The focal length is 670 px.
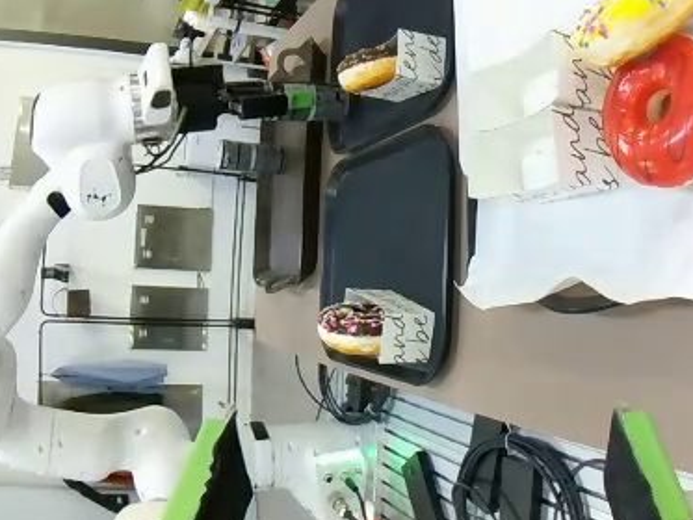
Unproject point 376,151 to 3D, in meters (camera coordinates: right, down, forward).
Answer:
(0.035, -0.131, 0.803)

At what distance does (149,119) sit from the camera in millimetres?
755

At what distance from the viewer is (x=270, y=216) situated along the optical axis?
4.014 feet

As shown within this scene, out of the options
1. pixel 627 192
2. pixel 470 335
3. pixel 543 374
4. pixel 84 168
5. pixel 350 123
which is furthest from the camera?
pixel 350 123

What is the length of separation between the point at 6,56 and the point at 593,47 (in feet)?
14.620

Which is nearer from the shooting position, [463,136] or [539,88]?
[539,88]

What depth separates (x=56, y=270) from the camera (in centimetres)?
395.0

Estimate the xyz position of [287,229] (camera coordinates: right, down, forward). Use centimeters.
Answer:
(-10.0, -5.1, 112.0)

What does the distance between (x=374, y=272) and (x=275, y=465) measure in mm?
525

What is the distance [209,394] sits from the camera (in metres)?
4.277

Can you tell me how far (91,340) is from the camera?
158.53 inches

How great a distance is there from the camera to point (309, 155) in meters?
1.019

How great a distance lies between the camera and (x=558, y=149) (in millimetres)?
426

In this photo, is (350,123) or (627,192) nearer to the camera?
(627,192)

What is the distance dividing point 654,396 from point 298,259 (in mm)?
725

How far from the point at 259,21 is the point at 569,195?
268.4cm

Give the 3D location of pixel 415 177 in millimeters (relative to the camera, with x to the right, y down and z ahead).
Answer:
(72, -88, 706)

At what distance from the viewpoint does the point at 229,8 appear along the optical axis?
281.7 cm

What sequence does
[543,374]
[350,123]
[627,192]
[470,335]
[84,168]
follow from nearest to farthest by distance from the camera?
[627,192]
[543,374]
[470,335]
[84,168]
[350,123]

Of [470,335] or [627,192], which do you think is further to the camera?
[470,335]

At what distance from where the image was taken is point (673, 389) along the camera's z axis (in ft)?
1.247

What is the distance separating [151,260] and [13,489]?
5.875 ft

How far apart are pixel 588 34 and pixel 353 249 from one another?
0.529 meters
